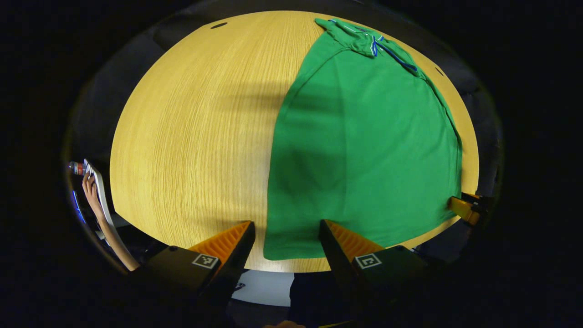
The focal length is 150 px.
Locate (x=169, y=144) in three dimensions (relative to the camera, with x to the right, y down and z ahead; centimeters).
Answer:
(-18.6, -4.0, 16.4)

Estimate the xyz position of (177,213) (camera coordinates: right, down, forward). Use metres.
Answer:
(-0.165, 0.078, 0.157)

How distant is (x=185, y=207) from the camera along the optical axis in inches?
6.19

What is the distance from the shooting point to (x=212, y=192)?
0.159 m

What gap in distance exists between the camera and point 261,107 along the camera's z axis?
16.7 centimetres

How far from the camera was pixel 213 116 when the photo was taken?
169 millimetres

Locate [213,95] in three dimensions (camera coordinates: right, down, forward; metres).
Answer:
(-0.114, -0.120, 0.171)

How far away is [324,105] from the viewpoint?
0.542ft

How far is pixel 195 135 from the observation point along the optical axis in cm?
16.4

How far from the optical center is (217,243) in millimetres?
91

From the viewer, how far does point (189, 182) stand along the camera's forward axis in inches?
6.28

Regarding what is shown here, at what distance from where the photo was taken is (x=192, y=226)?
0.155 m

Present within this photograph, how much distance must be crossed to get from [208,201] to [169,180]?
3.23 inches

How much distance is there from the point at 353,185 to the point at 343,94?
0.136m

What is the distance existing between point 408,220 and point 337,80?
25.5cm

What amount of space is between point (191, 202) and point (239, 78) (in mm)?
217

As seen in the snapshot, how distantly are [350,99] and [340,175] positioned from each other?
0.381 ft
